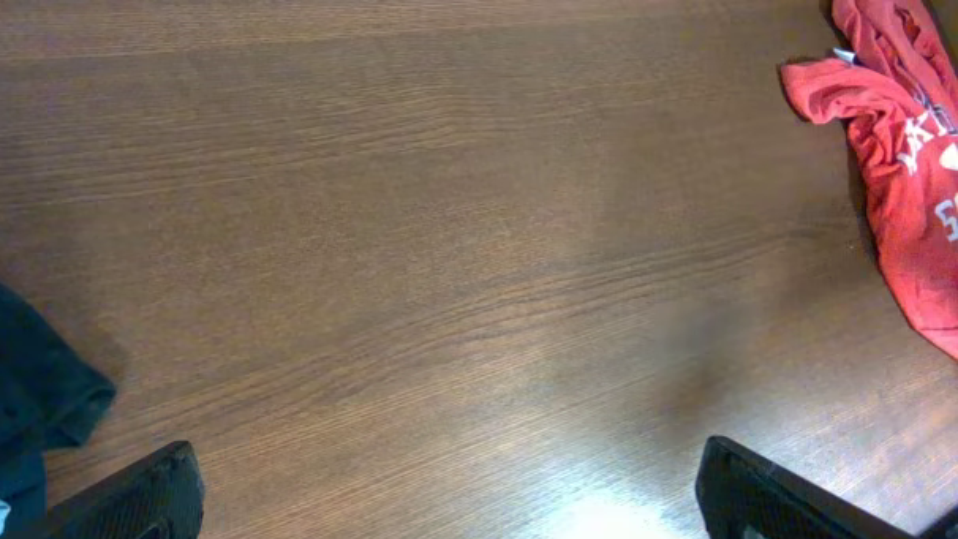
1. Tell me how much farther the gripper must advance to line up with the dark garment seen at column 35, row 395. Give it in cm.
15.1 centimetres
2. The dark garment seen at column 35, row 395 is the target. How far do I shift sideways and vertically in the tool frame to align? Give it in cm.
left: 22.8 centimetres and down: 10.4 centimetres
